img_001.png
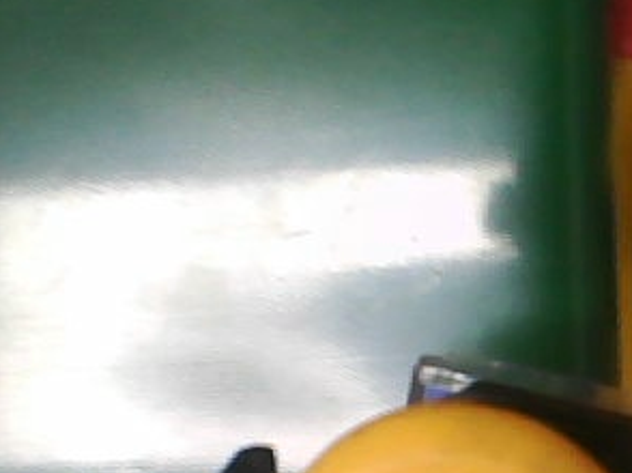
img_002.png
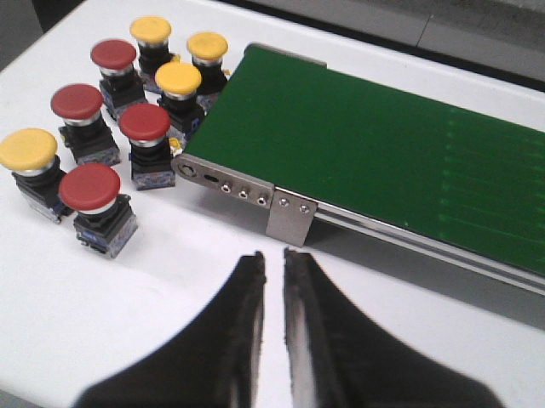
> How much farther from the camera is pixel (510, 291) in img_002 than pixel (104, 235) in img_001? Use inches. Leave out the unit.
5.3
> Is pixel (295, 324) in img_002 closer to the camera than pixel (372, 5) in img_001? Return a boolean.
True
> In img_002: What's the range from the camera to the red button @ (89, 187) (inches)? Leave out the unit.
11.0
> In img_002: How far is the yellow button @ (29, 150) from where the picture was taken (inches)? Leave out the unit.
11.5
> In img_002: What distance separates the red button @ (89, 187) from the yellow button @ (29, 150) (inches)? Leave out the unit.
2.2
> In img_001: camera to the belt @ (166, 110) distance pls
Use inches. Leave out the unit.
8.6
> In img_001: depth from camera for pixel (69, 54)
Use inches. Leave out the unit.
8.8
